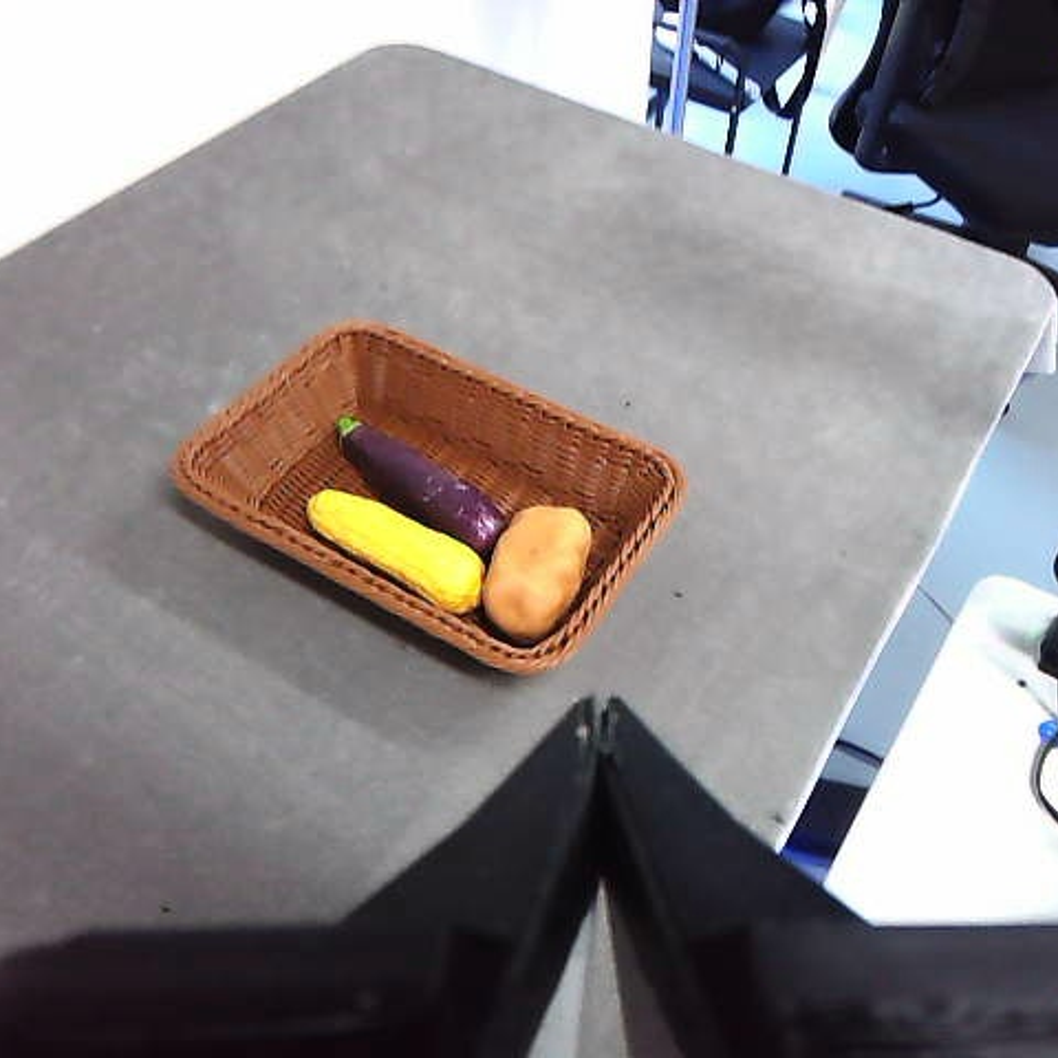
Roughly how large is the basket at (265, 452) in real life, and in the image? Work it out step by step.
Real span ≈ 27.7 cm
Edges: (251, 388), (624, 583)
Span in the image = sqrt((624 - 251)^2 + (583 - 388)^2) = 421 px
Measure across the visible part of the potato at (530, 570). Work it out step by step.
Real span ≈ 5.5 cm
Edges: (489, 560), (579, 583)
Span in the image = sqrt((579 - 489)^2 + (583 - 560)^2) = 93 px
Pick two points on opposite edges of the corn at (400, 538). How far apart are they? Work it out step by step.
Real span ≈ 3.5 cm
Edges: (382, 570), (411, 520)
Span in the image = sqrt((411 - 382)^2 + (570 - 520)^2) = 58 px
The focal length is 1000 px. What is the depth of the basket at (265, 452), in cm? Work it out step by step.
Distance from the camera = focal length * real span / span in the image = 1000 * 27.7 / 421 = 65.8 cm
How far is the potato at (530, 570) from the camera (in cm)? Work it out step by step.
Distance from the camera = focal length * real span / span in the image = 1000 * 5.5 / 93 = 59.1 cm
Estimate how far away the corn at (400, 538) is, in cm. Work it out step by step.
Distance from the camera = focal length * real span / span in the image = 1000 * 3.5 / 58 = 60.3 cm
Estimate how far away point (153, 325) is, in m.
0.79
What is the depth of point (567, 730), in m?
0.12
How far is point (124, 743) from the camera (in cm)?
57.3
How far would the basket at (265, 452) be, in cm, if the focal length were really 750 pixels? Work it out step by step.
Distance from the camera = focal length * real span / span in the image = 750 * 27.7 / 421 = 49.3 cm
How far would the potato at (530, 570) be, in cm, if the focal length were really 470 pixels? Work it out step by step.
Distance from the camera = focal length * real span / span in the image = 470 * 5.5 / 93 = 27.8 cm
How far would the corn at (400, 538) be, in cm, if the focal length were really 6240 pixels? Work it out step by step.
Distance from the camera = focal length * real span / span in the image = 6240 * 3.5 / 58 = 376.6 cm
